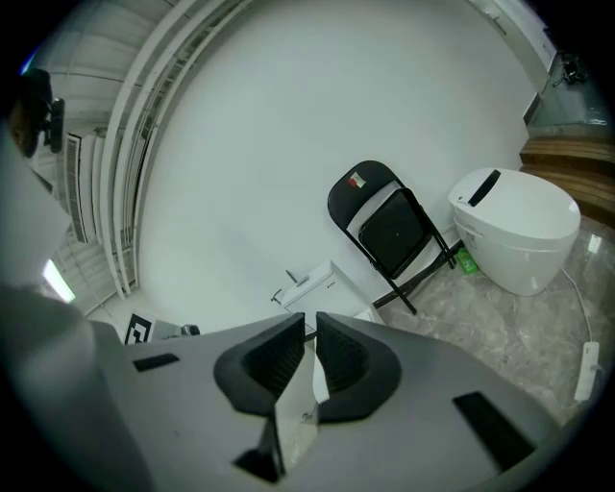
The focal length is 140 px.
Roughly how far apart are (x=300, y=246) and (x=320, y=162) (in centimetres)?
56.7

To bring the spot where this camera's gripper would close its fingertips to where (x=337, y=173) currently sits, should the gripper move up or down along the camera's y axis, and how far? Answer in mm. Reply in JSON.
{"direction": "up", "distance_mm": 468}

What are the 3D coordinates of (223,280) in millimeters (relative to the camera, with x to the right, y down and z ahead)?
(-802, 363, 1249)

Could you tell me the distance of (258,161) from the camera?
0.854m

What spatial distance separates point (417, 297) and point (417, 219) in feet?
1.951

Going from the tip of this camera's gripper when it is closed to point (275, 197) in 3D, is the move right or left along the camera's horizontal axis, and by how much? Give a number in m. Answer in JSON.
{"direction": "left", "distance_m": 0.206}

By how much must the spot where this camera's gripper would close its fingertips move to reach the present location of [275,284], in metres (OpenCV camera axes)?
(-0.262, 0.305, 1.061)

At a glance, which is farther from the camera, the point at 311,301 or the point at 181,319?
the point at 181,319

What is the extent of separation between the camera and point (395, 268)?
834mm

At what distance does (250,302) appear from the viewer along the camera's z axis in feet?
4.218

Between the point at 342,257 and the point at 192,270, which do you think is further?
the point at 192,270

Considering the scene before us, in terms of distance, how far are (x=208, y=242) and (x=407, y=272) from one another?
5.478 ft

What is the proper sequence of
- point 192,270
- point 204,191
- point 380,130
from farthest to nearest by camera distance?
1. point 192,270
2. point 204,191
3. point 380,130

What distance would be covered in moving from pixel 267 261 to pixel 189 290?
4.134 feet

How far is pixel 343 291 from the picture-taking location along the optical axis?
2.279 ft

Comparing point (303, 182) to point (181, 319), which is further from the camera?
point (181, 319)

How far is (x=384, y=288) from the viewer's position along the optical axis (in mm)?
1054

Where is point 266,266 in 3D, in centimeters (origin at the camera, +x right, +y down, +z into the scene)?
(-32.4, 19.5, 111.8)

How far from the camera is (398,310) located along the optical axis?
960 millimetres

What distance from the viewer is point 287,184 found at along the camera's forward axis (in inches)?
34.77

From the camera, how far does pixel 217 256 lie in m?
1.161

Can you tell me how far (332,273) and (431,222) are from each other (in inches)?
28.61

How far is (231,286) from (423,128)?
1.949 meters

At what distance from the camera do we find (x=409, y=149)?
687 millimetres

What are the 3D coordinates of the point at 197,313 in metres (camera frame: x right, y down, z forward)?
(-1.487, 0.970, 1.567)

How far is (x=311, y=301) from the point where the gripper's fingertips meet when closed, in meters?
0.684

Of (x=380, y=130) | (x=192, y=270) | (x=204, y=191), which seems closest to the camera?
(x=380, y=130)
